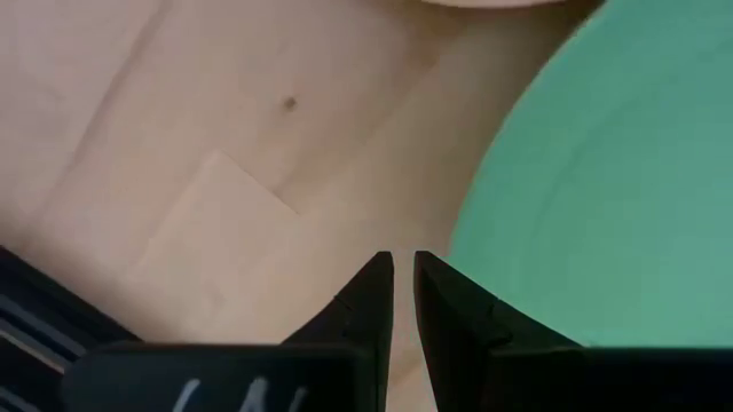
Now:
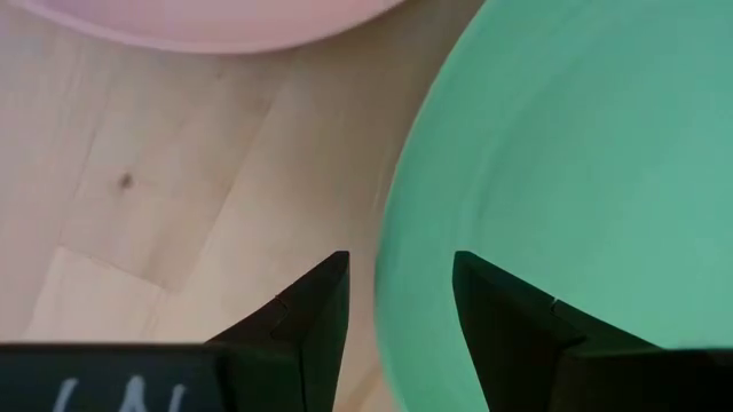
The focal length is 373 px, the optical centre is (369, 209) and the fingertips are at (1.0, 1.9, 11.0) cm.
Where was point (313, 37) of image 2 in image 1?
[497, 3]
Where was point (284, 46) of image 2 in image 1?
[469, 7]
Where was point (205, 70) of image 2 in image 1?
[391, 16]
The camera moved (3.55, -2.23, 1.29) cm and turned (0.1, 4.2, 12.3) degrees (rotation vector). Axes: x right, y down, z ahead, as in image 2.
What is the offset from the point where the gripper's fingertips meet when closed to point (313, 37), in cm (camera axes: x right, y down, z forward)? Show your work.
Match in image 1: (497, 3)
Lens distortion: small
Without the rotation = (497, 3) rotated by (-0.1, -4.2, -12.3) degrees = (422, -12)
Shift in x = 422 - 313 = 109 px
Pixels from centre = 422 - 369 = 53 px
Depth = (focal length · move right - pixels from centre · move ahead) / shift = (373 · 3.55 - 53 · 1.29) / 109 = (1324.15 - 68.37) / 109 = 1255.78 / 109 = 11.5 cm
Right of the camera = (x - centre x) · depth / focal length = (313 - 369) · 11.5 / 373 = -1.7 cm
Down from the camera = (y - centre y) · depth / focal length = (37 - 209) · 11.5 / 373 = -5.3 cm
Offset = (right, down, depth) - fingertips = (-1.7, -5.3, 11.5) - (1.0, 1.9, 11.0) = (-2.7, -7.2, 0.5) cm
Between the fingers? no
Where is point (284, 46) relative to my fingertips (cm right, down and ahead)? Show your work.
Match in image 1: (469, 7)
Lens distortion: small
Without the rotation = (469, 7) rotated by (-0.1, -4.2, -12.3) degrees = (396, -3)
Shift in x = 396 - 284 = 112 px
Pixels from centre = 396 - 369 = 27 px
Depth = (focal length · move right - pixels from centre · move ahead) / shift = (373 · 3.55 - 27 · 1.29) / 112 = (1324.15 - 34.83) / 112 = 1289.32 / 112 = 11.5 cm
Right of the camera = (x - centre x) · depth / focal length = (284 - 369) · 11.5 / 373 = -2.6 cm
Down from the camera = (y - centre y) · depth / focal length = (46 - 209) · 11.5 / 373 = -5.0 cm
Offset = (right, down, depth) - fingertips = (-2.6, -5.0, 11.5) - (1.0, 1.9, 11.0) = (-3.6, -6.9, 0.5) cm
Between the fingers? no
